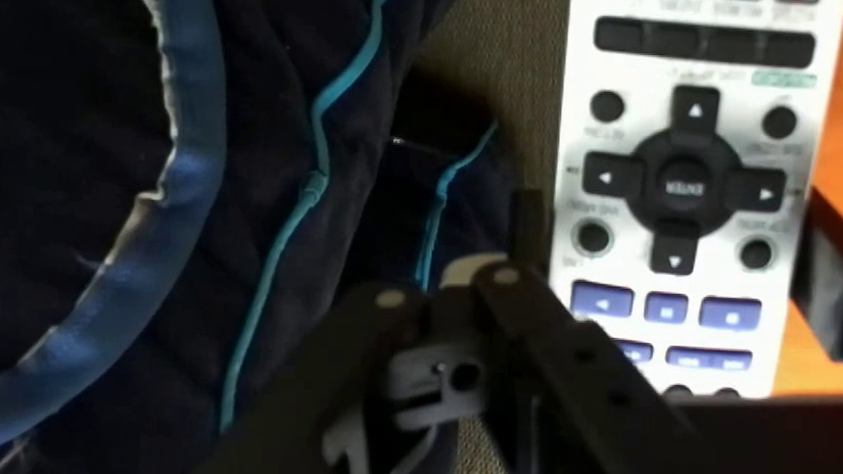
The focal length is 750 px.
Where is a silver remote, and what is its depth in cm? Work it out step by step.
Pixel: (688, 66)
Edge pixels: (564, 59), (832, 83)
Span in pixels = sqrt((832 - 564)^2 + (83 - 59)^2) = 269 px
True span ≈ 4.6 cm
Distance from the camera = focal length * true span / span in pixels = 750 * 4.6 / 269 = 12.8 cm
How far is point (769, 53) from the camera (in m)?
0.127
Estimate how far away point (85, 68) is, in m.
0.206
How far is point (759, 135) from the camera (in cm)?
13.3
